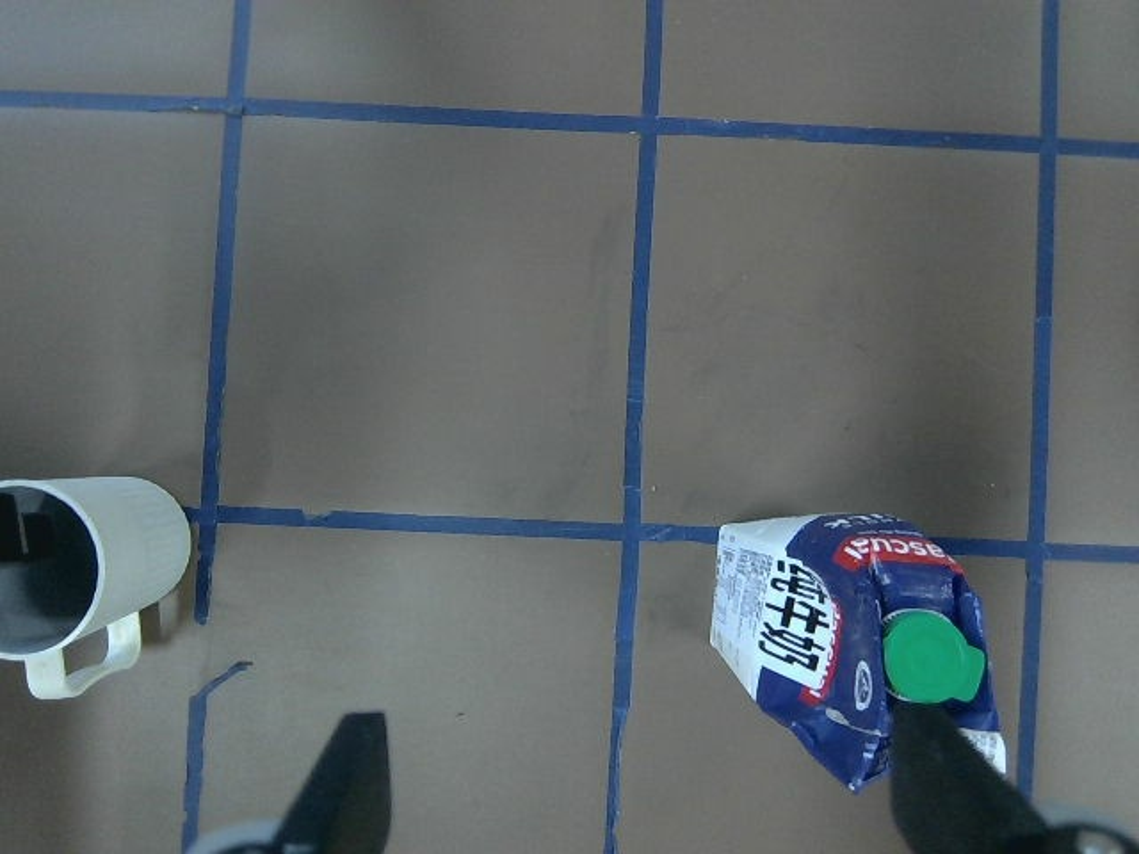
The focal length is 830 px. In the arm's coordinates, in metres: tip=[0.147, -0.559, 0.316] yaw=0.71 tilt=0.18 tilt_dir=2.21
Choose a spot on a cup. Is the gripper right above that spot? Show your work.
Cup: at (77, 582)
Spot straight below the gripper: (590, 566)
Offset right in the picture ≈ -0.289 m
Offset up in the picture ≈ -0.001 m
Picture right, in the arm's axes = (cos(yaw), sin(yaw)) = (cos(0.71), sin(0.71)) = (0.758, 0.652)
Picture up, in the arm's axes = (-sin(yaw), cos(yaw)) = (-0.652, 0.758)
Move = offset right * picture right + offset up * picture up = -0.289 * (0.758, 0.652) + (-0.001) * (-0.652, 0.758) = (-0.218, -0.189) m
New position = tip + move = (0.147, -0.559) + (-0.218, -0.189) = (-0.071, -0.748) m
Length of the move = sqrt((-0.218)^2 + (-0.189)^2) = 0.289 m
Lined up (within 0.02 m)? 0.289 >= 0.02, so no
